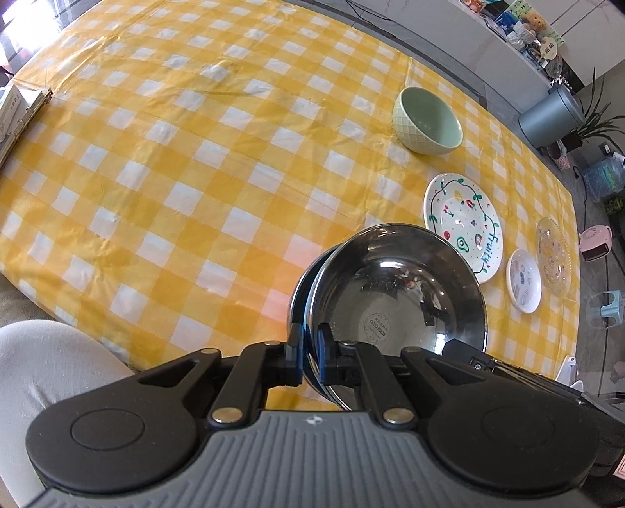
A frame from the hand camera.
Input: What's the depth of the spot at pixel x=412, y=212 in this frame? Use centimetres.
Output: Around 32.9cm.
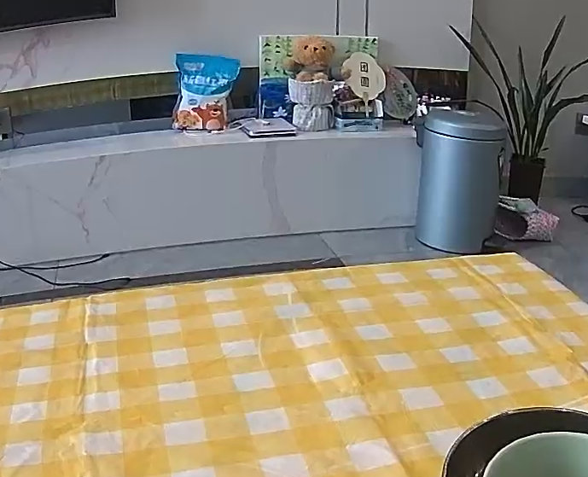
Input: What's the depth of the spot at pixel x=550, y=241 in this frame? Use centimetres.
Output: Around 203.1cm.
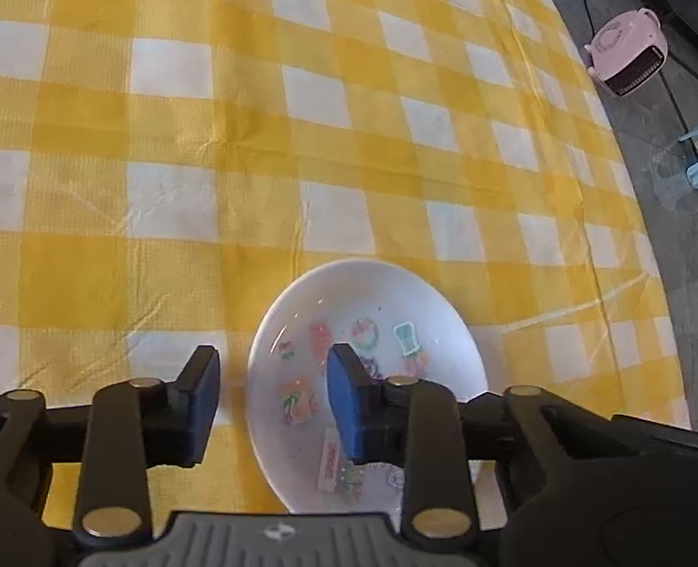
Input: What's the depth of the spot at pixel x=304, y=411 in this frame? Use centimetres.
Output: Around 18.2cm.
